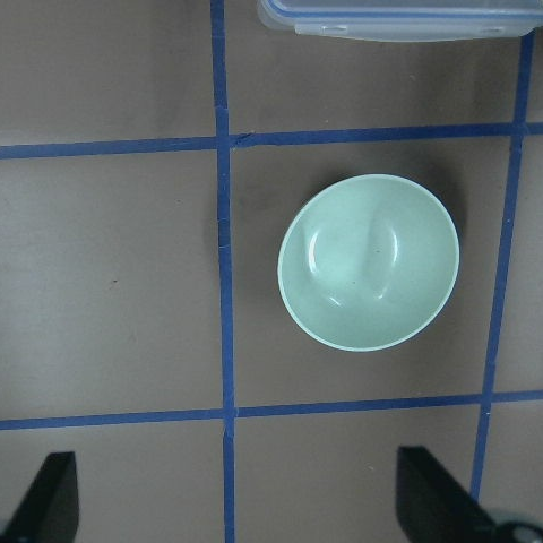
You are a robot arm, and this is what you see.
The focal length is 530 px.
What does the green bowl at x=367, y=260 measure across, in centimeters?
13.3cm
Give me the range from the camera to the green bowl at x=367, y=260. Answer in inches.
17.3in
